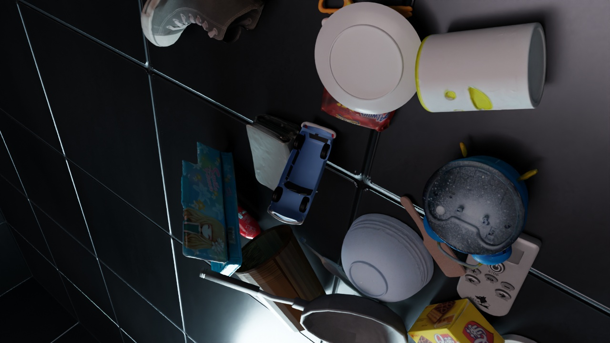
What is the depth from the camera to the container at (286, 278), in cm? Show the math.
Edges: (279, 225), (299, 331)
Actual span across the view ≈ 20.6 cm
Span in pixels = sqrt((299 - 279)^2 + (331 - 225)^2) = 108 px
Focal length ≈ 440 px
Distance = focal length * actual span / span in pixels = 440 * 20.6 / 108 = 83.9 cm
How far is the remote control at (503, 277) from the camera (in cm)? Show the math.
Edges: (523, 233), (484, 311)
Actual span across the view ≈ 11.9 cm
Span in pixels = sqrt((523 - 484)^2 + (311 - 233)^2) = 87 px
Distance = focal length * actual span / span in pixels = 440 * 11.9 / 87 = 60.2 cm
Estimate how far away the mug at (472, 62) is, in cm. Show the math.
Edges: (415, 73), (545, 64)
Actual span across the view ≈ 13.3 cm
Span in pixels = sqrt((545 - 415)^2 + (73 - 64)^2) = 130 px
Distance = focal length * actual span / span in pixels = 440 * 13.3 / 130 = 45.0 cm
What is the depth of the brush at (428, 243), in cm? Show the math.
Edges: (400, 197), (458, 276)
Actual span across the view ≈ 14.1 cm
Span in pixels = sqrt((458 - 400)^2 + (276 - 197)^2) = 98 px
Distance = focal length * actual span / span in pixels = 440 * 14.1 / 98 = 63.3 cm
